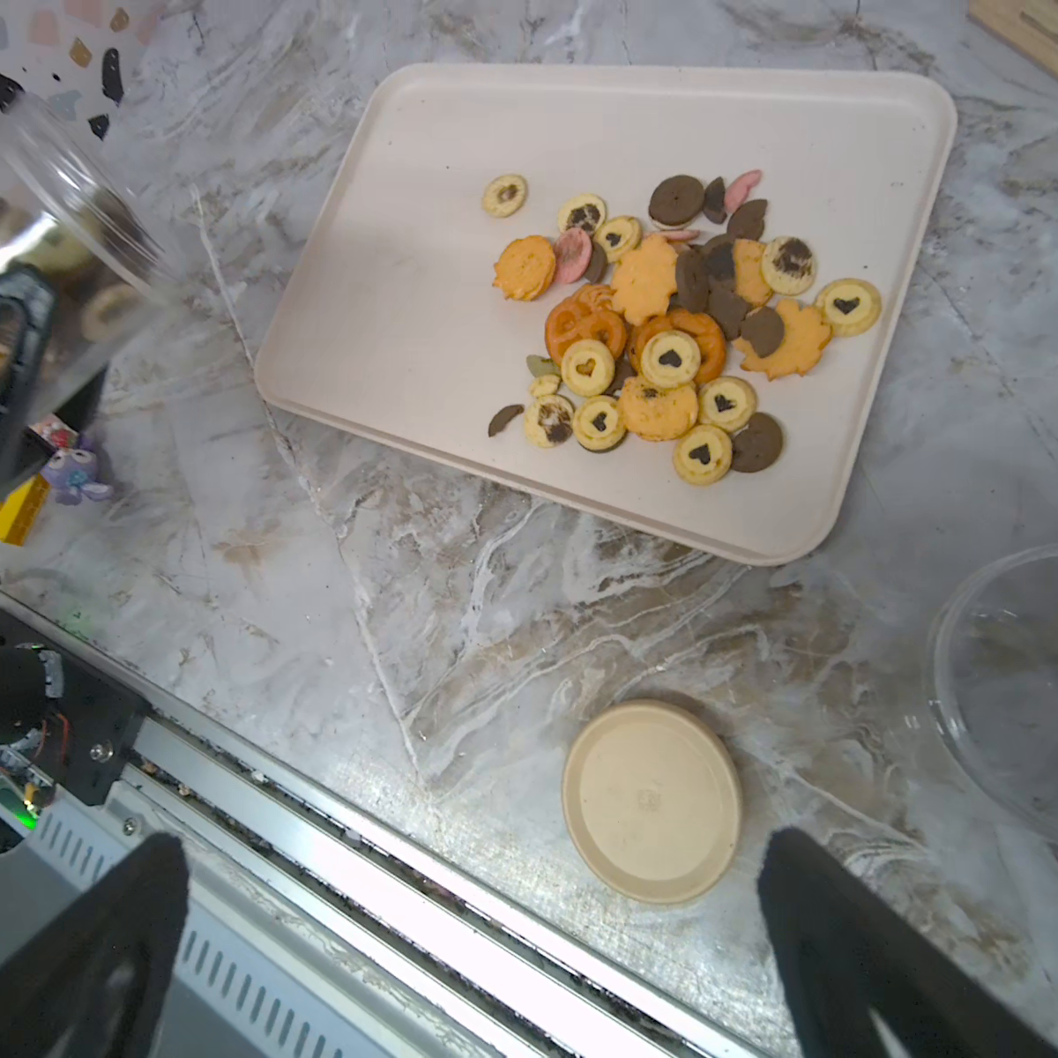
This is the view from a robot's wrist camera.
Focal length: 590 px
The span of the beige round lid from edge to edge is 80 mm.
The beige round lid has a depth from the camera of 275 mm.
